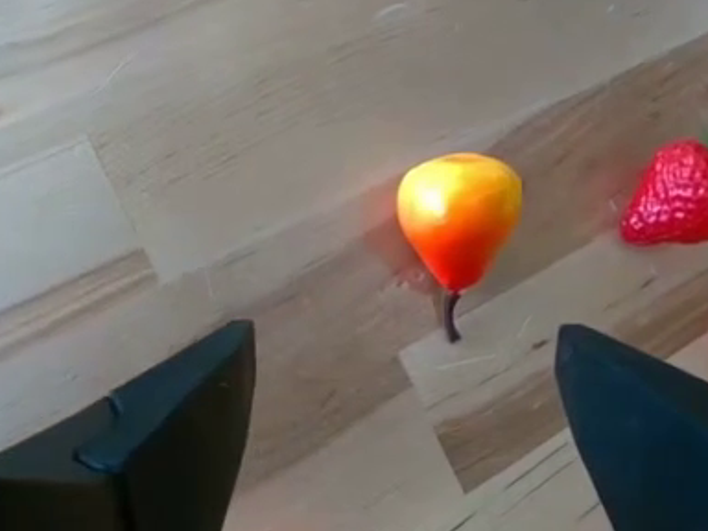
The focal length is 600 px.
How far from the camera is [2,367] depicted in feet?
0.45

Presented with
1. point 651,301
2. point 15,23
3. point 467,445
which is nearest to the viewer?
point 15,23

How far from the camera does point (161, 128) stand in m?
0.15

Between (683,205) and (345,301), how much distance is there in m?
0.10

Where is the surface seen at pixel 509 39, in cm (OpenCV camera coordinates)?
(4.8, -7.0, 18.3)

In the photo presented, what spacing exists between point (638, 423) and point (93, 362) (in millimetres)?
118

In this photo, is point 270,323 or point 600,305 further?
point 600,305

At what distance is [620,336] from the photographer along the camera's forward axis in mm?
185

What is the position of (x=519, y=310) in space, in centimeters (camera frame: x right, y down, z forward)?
(4.8, 1.3, 17.6)

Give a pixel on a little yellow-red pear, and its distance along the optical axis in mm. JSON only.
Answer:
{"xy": [456, 214], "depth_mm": 150}

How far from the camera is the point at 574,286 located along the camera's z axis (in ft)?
0.60

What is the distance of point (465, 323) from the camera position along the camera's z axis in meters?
0.17

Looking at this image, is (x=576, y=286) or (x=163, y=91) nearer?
(x=163, y=91)

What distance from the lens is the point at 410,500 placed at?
0.16 m

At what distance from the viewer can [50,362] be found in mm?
140

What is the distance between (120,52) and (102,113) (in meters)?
0.02

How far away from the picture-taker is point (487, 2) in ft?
0.60

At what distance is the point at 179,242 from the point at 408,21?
0.09 metres
